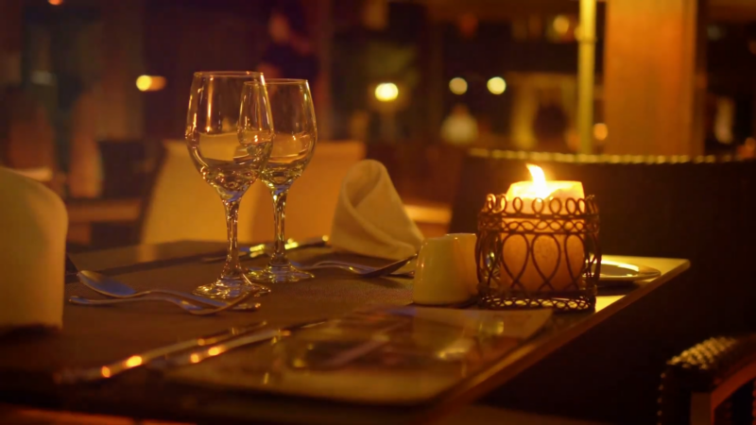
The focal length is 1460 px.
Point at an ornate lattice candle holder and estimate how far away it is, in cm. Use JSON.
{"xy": [538, 253], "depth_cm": 127.8}
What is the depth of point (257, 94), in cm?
132.4
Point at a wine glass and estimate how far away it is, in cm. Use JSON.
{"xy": [230, 154], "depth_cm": 131.3}
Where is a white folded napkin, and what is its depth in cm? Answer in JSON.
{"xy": [372, 215], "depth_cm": 165.4}
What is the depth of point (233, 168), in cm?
132.0
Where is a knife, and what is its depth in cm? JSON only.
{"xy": [150, 355], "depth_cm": 104.6}
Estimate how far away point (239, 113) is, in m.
1.31
